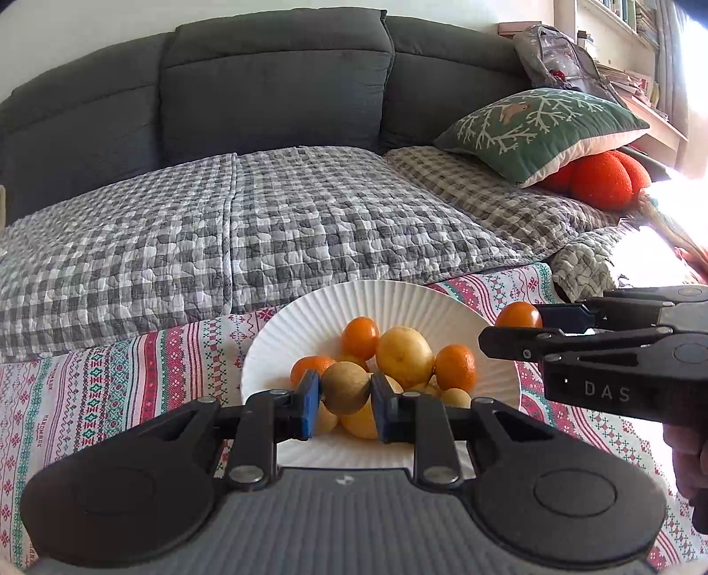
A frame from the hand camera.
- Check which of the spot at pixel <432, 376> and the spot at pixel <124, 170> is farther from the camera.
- That would be the spot at pixel <124, 170>.
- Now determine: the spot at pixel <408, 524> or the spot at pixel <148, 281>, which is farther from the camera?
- The spot at pixel <148, 281> is the farther one.
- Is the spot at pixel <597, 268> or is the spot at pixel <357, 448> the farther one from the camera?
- The spot at pixel <597, 268> is further.
